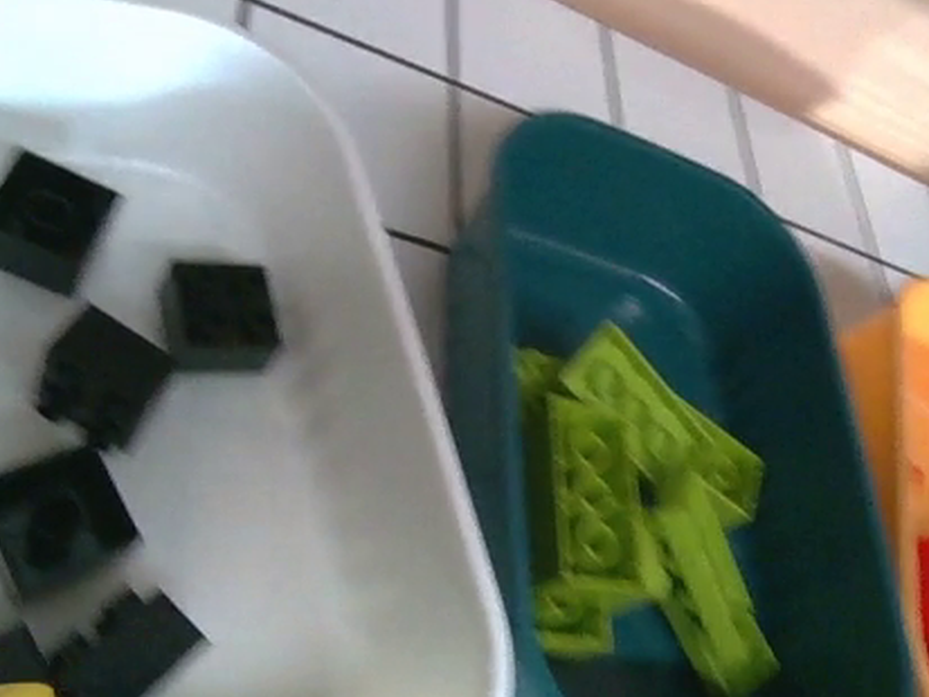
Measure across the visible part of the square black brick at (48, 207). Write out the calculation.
Physical size: about 3.5 cm
Endpoints: (17, 275), (66, 169)
Apparent size = sqrt((66 - 17)^2 + (275 - 169)^2) = 117 px
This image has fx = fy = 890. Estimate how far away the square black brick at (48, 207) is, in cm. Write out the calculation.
Depth = focal length * physical size / apparent size = 890 * 3.5 / 117 = 26.6 cm
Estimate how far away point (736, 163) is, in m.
0.517
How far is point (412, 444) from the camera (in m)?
0.253
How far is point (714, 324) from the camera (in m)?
0.414
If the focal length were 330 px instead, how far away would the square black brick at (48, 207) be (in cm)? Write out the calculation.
Depth = focal length * physical size / apparent size = 330 * 3.5 / 117 = 9.9 cm
